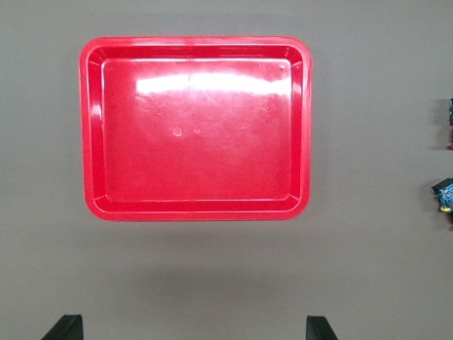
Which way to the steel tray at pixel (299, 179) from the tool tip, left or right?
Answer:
I can't find the steel tray in this picture.
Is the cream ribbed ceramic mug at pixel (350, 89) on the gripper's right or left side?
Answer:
I can't find the cream ribbed ceramic mug in this picture.
